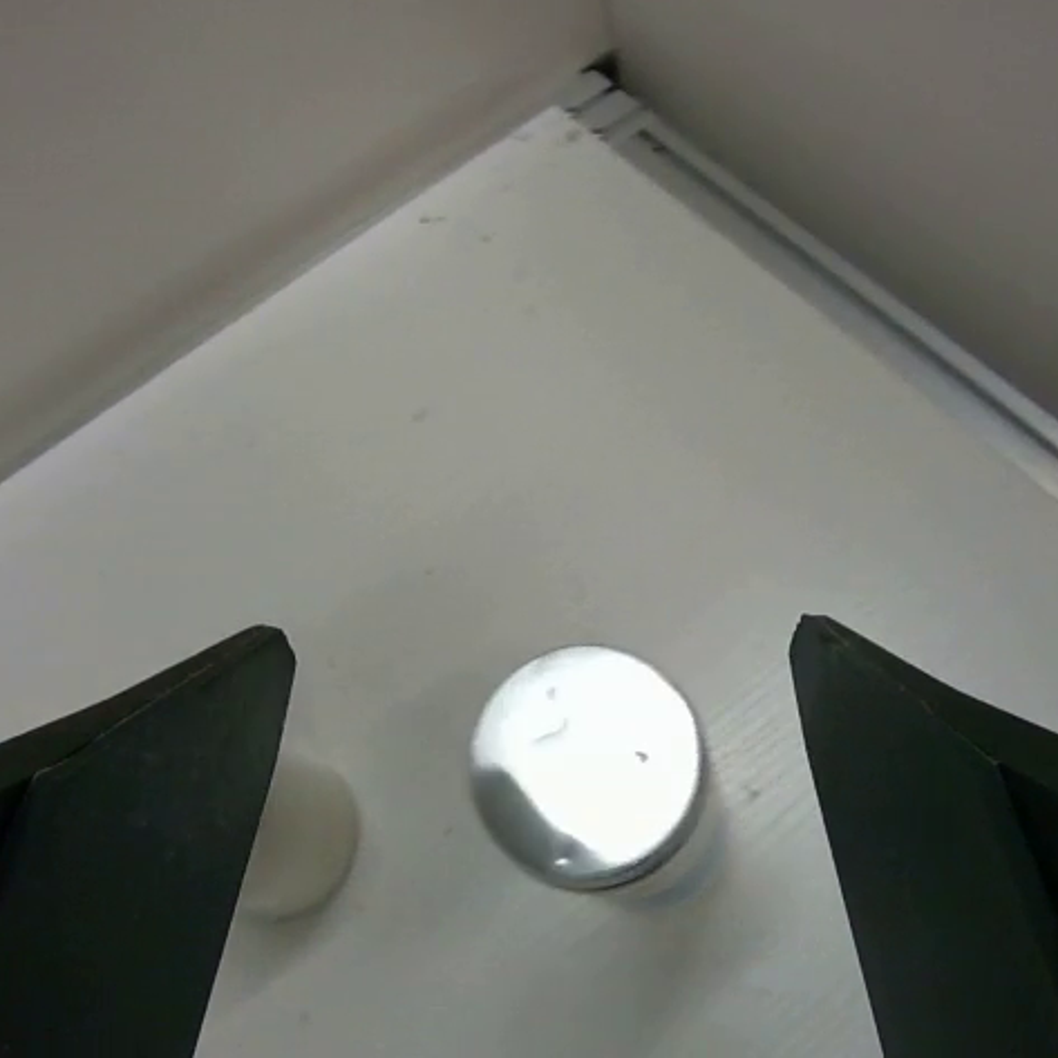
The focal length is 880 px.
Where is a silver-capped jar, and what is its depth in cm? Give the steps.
Pixel: (589, 763)
Opposite edges: (503, 681), (674, 852)
Size in pixels = √((674 - 503)² + (852 - 681)²) = 242 px
Real size ≈ 5.9 cm
Distance from the camera = focal length × real size / size in pixels = 880 × 5.9 / 242 = 21.5 cm
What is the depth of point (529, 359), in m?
0.461
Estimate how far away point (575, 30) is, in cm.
54.8
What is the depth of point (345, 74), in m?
0.483
